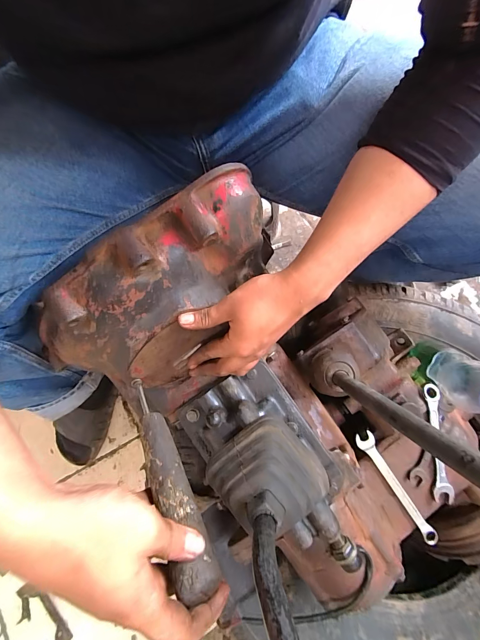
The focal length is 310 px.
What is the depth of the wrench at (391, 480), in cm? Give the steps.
Edge pixels: (358, 434), (430, 545)
True size across the line of sight ~ 17.8 cm
Size in the image = sqrt((430 - 358)**2 + (545 - 434)**2) = 132 px
Depth = focal length * true size / size in the image = 310 * 17.8 / 132 = 41.8 cm
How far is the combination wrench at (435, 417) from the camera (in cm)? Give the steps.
Edge pixels: (428, 382), (445, 503)
True size across the line of sight ~ 16.8 cm
Size in the image = sqrt((445 - 428)**2 + (503 - 382)**2) = 122 px
Depth = focal length * true size / size in the image = 310 * 16.8 / 122 = 42.7 cm
